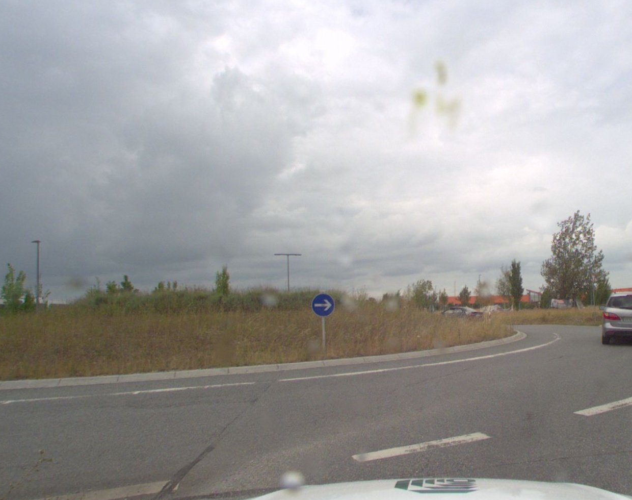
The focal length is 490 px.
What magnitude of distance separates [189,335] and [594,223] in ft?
149

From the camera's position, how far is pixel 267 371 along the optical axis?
34.6ft

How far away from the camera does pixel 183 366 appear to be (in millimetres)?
11347

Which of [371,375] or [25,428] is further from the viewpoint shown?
[371,375]

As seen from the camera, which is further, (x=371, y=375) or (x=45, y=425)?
(x=371, y=375)

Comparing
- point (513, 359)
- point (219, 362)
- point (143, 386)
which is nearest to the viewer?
point (143, 386)

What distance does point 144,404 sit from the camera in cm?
787

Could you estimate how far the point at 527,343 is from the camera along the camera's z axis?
1410 cm

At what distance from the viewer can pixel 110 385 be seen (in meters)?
10.00

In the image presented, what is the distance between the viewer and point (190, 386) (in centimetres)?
920

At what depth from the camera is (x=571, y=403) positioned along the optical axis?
234 inches

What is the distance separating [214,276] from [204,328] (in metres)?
7.58

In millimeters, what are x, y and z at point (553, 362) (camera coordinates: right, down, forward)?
(5092, 2384, 9697)

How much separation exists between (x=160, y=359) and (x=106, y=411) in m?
4.08

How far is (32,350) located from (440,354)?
1024 centimetres

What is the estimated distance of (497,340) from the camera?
14.8m

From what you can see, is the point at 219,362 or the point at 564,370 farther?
the point at 219,362

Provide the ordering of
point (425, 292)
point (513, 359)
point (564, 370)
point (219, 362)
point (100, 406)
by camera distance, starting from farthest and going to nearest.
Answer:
point (425, 292) → point (219, 362) → point (513, 359) → point (564, 370) → point (100, 406)

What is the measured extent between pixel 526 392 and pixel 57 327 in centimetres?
1369

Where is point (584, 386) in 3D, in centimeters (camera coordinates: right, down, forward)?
(419, 209, 689)

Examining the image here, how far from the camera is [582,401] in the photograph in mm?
5956

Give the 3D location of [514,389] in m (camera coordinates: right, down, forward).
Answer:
(3.08, 2.13, 7.09)

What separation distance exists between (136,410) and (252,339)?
6.99 m
